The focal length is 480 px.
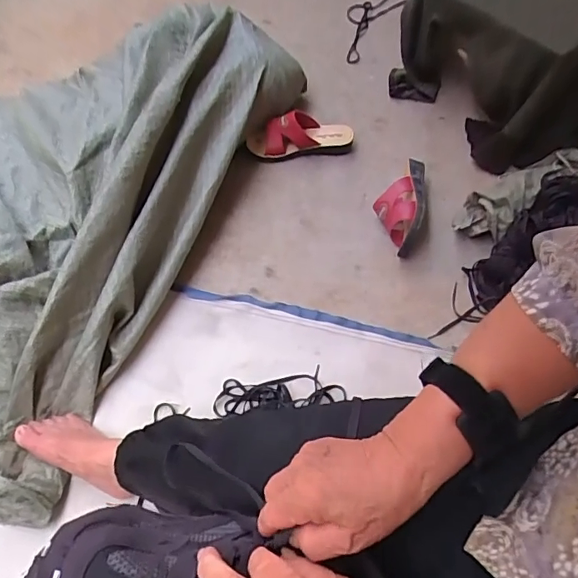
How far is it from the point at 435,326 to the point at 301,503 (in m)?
0.64

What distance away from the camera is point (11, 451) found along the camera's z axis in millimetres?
727

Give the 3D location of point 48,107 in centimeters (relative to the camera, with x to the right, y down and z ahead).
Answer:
(-48.3, -36.6, 97.2)

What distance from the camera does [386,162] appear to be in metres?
1.15

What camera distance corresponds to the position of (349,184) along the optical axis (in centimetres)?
106.0

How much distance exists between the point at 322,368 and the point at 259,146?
0.53 meters

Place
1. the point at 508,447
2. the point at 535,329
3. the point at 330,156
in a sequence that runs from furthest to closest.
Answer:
the point at 330,156 > the point at 508,447 > the point at 535,329

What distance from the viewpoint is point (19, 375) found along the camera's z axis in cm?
75.6

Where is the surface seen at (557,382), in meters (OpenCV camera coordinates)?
(0.172, 0.060, 0.310)

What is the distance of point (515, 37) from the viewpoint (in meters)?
1.05

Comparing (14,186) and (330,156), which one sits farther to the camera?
(330,156)

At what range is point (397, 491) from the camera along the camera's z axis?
0.30 meters

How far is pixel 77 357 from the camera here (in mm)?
790

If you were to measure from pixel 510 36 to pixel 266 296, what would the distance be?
0.77 metres

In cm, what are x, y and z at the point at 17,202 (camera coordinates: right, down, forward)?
(-48.1, -15.2, 85.6)

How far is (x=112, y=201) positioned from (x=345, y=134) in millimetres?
545

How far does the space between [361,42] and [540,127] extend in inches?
23.36

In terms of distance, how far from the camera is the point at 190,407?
0.81 metres

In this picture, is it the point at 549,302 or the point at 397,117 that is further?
the point at 397,117

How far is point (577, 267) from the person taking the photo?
0.29m

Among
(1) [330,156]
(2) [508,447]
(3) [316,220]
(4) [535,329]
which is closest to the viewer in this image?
(4) [535,329]

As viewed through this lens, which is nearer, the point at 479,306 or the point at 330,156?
the point at 479,306

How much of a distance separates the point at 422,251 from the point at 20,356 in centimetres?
73.6
